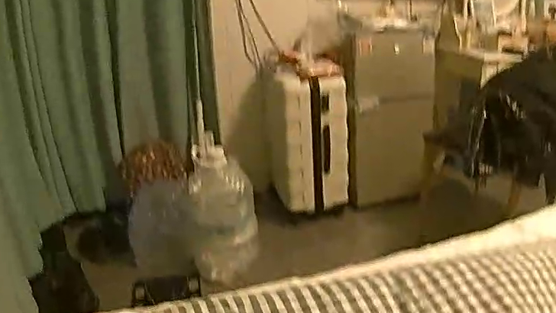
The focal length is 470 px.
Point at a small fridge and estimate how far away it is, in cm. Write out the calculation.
Pixel: (388, 66)
Endpoints: (388, 29), (391, 200)
Apparent size = sqrt((391 - 388)**2 + (200 - 29)**2) = 171 px
Real size ~ 78.1 cm
Depth = focal length * real size / apparent size = 470 * 78.1 / 171 = 214.7 cm
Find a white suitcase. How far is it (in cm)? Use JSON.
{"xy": [308, 111], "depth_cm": 185.3}
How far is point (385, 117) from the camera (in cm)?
202.9
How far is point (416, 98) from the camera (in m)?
2.056
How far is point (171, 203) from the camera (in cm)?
178.1
